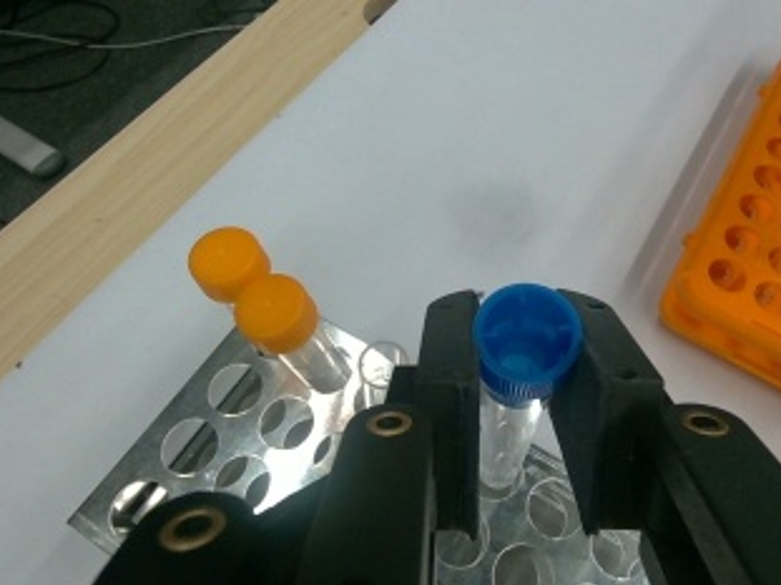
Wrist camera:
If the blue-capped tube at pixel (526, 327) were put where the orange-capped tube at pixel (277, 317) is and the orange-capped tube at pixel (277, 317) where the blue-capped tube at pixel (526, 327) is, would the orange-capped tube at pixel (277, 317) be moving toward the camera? yes
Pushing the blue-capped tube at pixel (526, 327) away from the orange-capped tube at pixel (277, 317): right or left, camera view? right
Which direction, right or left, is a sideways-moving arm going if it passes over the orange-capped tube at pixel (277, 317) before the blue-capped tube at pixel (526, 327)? right
